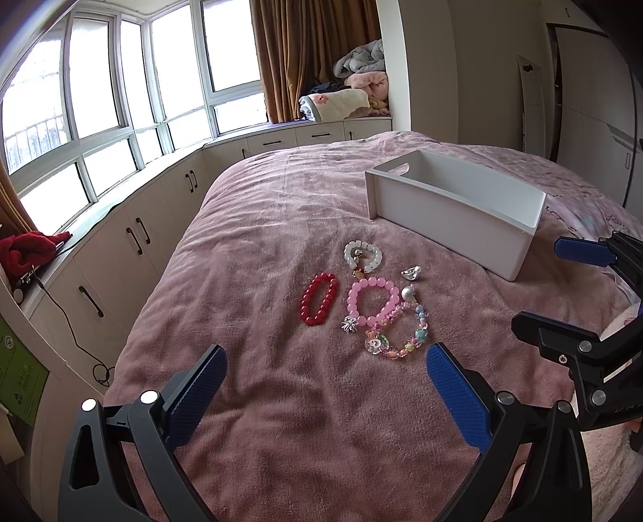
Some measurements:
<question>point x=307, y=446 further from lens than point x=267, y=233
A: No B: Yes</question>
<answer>A</answer>
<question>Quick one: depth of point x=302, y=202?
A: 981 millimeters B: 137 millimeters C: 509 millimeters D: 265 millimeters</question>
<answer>C</answer>
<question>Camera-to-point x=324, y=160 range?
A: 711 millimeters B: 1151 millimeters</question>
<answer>A</answer>
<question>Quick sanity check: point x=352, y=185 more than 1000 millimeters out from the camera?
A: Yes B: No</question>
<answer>B</answer>
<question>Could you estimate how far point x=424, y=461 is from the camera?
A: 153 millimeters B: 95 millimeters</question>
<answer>A</answer>
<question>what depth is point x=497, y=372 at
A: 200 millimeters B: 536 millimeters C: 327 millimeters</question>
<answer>A</answer>
